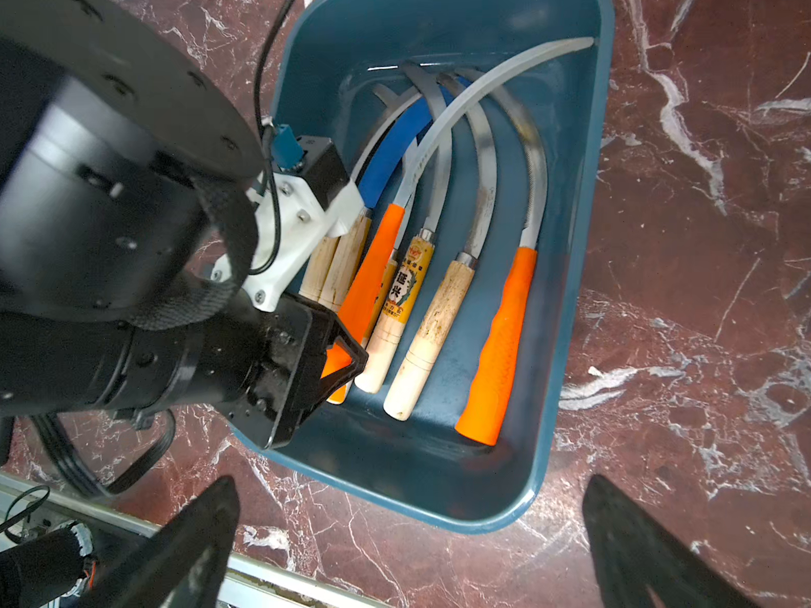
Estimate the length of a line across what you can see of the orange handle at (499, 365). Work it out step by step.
Actual size: about 14.0 cm
Edges: (474, 439), (536, 258)
Size in pixels = sqrt((536 - 474)^2 + (439 - 258)^2) = 191 px
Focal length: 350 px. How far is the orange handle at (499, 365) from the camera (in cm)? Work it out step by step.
Distance = focal length * actual size / size in pixels = 350 * 14.0 / 191 = 25.7 cm
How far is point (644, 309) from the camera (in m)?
0.26
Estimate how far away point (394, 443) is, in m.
0.29
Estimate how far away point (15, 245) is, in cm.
7.4
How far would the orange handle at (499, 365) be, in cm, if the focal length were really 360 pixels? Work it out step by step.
Distance = focal length * actual size / size in pixels = 360 * 14.0 / 191 = 26.4 cm
